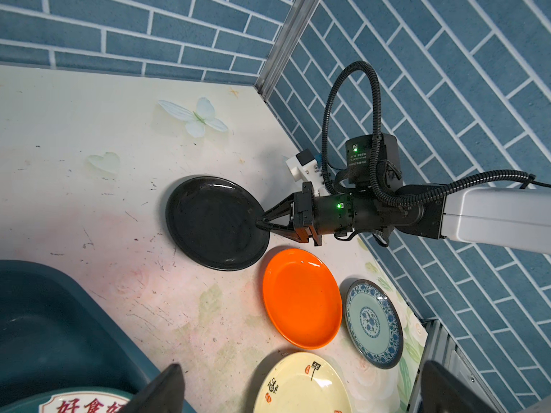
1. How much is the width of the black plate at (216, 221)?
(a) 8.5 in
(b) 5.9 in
(b)
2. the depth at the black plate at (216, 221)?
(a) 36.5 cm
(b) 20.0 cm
(a)
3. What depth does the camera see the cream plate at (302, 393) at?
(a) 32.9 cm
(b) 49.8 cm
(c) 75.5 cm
(a)
